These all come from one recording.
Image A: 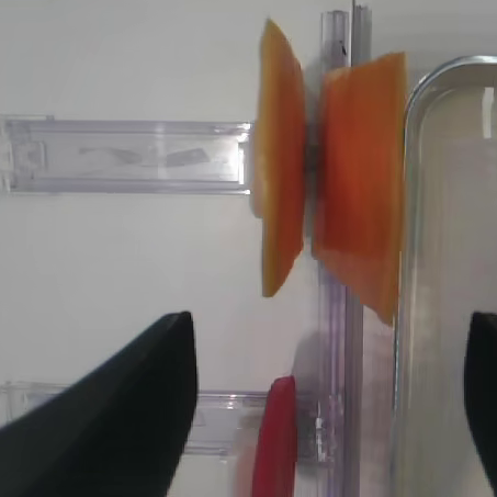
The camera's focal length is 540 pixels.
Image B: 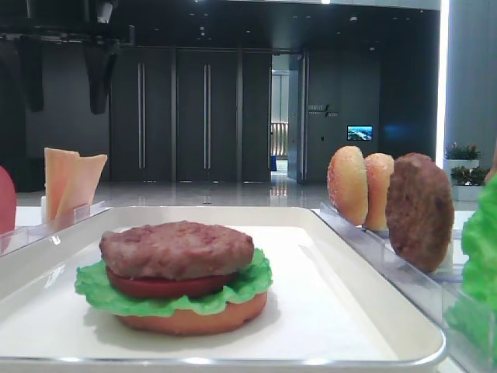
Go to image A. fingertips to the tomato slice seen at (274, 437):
12.0 cm
